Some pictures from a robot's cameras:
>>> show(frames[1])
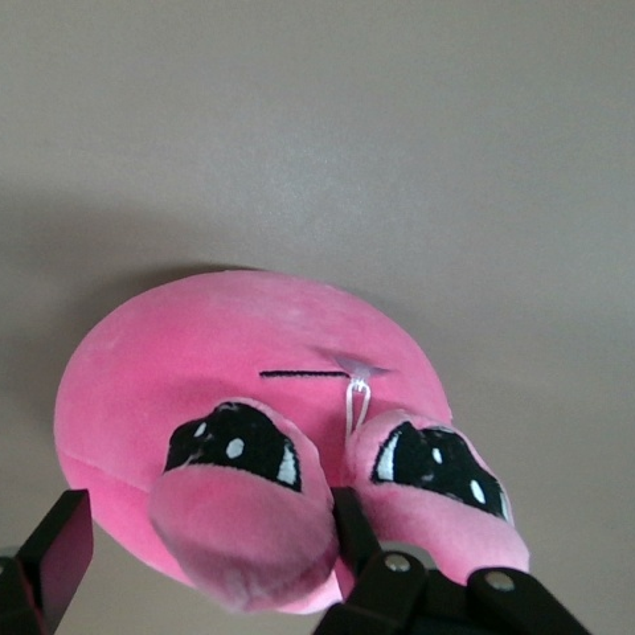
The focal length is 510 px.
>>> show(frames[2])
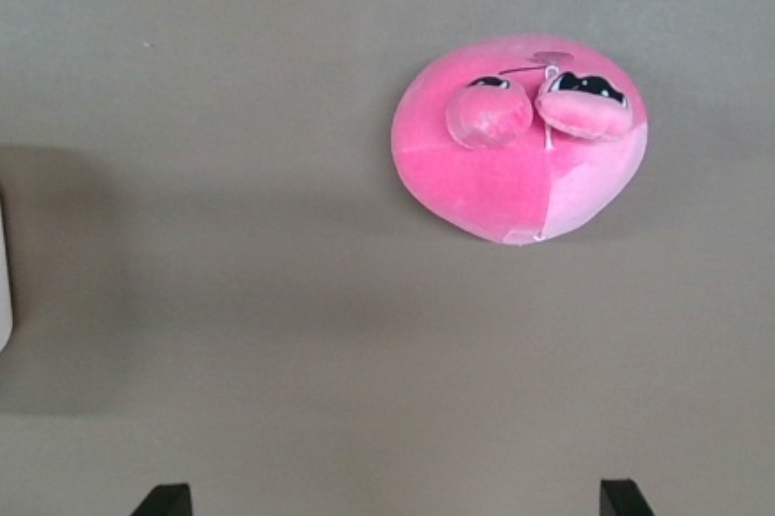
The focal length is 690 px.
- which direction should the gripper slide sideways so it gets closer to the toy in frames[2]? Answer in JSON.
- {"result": "right"}
